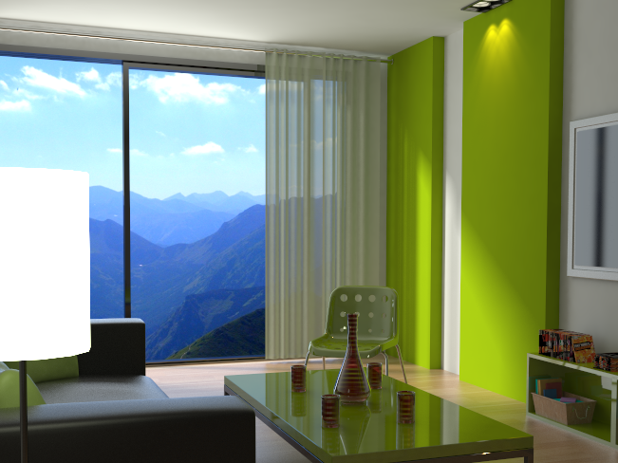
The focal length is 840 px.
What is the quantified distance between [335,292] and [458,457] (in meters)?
2.45

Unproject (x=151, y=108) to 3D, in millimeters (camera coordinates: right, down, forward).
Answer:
(-2363, -1844, 12978)

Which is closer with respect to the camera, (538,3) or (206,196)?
(538,3)

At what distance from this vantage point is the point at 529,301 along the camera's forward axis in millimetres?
5290

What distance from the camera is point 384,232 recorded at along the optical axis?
7481mm

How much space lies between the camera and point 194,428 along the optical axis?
227cm

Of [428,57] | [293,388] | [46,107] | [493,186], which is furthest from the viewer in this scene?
[46,107]

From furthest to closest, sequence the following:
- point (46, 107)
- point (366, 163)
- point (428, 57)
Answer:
point (46, 107) > point (366, 163) > point (428, 57)

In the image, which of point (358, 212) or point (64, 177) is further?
point (358, 212)

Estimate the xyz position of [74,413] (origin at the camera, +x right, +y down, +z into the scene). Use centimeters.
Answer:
(-62, 48, 224)

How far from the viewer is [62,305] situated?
181 centimetres

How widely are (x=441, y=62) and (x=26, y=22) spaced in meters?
3.15

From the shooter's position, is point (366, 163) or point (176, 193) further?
point (176, 193)

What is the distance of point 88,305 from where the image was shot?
1910mm

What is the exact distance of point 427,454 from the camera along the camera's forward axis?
116 inches

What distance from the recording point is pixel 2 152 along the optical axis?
40.3 ft

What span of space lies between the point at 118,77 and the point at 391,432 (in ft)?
34.8

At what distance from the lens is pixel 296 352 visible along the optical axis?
708 centimetres

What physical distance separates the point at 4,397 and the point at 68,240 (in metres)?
0.77

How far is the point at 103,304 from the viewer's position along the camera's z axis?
12.8m

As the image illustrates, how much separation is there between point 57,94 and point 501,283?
8836 millimetres

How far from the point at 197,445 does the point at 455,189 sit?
4533 millimetres

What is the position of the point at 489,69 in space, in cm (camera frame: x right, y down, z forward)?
(125, -112, 580)
